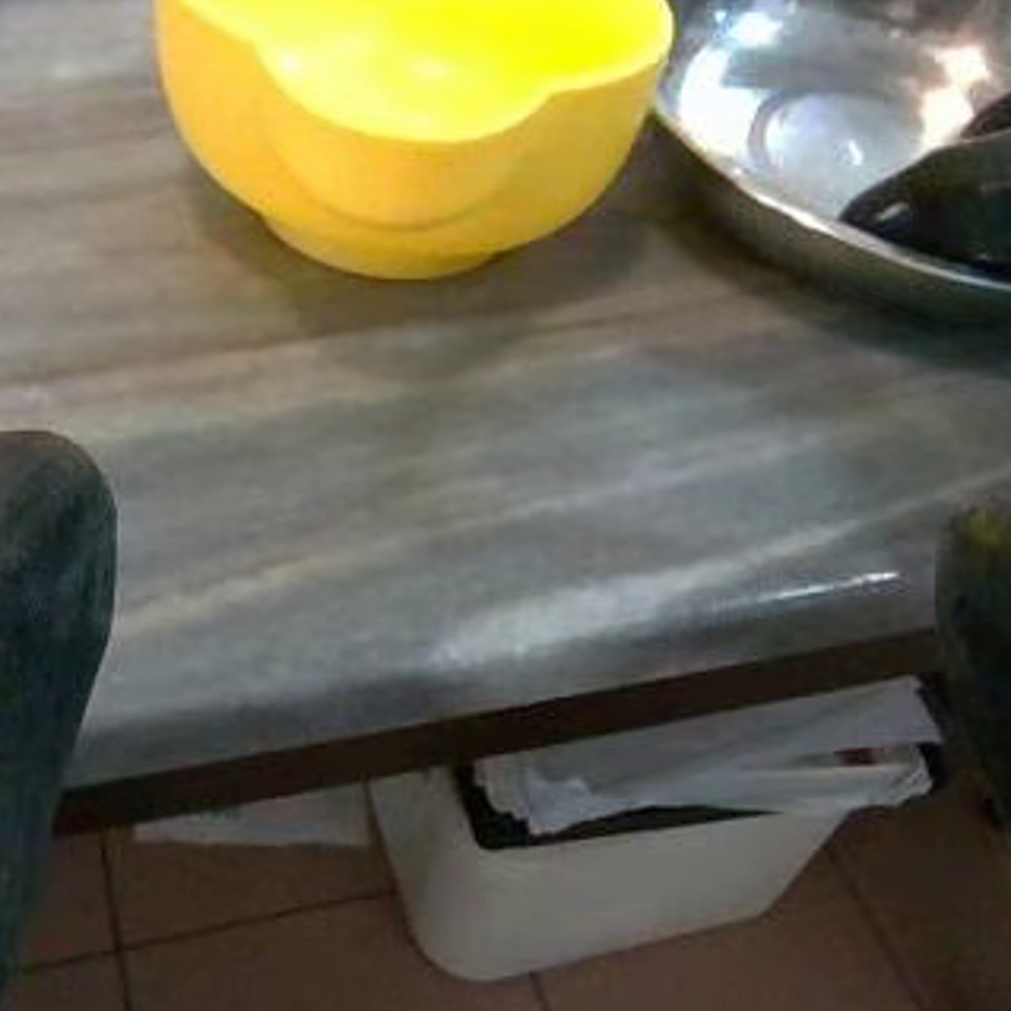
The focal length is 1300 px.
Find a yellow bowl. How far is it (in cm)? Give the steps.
Position in the image: (394, 52)
Opposite edges: (172, 116), (672, 16)
Apparent size = √((672 - 172)² + (116 - 16)²) = 510 px
Actual size ≈ 10.8 cm
Distance = focal length · actual size / apparent size = 1300 · 10.8 / 510 = 27.5 cm
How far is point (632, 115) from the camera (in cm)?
26.0
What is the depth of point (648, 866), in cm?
82.1
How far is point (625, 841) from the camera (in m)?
0.779
